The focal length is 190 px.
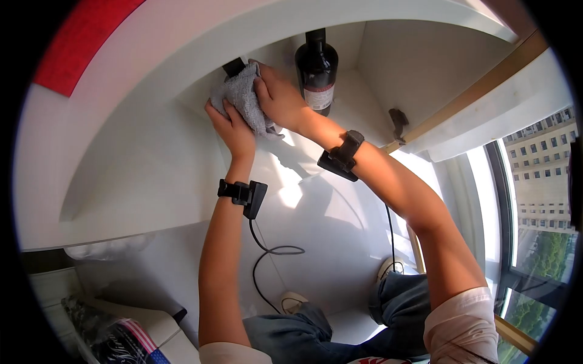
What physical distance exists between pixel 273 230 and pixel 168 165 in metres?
0.348

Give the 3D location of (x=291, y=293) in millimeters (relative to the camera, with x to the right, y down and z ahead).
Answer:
(-18, 327, 492)

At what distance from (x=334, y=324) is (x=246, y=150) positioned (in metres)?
0.644

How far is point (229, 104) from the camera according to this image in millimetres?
256

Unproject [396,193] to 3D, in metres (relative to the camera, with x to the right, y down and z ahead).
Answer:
(0.119, 0.011, 0.206)

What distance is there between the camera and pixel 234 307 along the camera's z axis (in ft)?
0.699

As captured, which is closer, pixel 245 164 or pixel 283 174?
pixel 245 164

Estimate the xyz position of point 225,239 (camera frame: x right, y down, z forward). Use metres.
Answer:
(-0.107, 0.081, 0.255)

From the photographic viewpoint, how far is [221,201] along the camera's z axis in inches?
10.89

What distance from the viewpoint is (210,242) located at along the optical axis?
253 mm

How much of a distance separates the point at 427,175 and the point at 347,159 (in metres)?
0.457

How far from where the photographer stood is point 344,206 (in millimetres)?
523

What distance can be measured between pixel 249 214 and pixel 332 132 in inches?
8.01

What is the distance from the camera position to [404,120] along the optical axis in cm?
36.7

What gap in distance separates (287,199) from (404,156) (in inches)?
15.40

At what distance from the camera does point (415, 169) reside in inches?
20.35

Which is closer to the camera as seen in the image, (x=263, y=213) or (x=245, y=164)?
(x=245, y=164)

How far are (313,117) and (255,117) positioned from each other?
0.275 feet

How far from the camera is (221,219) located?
0.865 feet

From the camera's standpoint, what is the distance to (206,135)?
1.272 ft
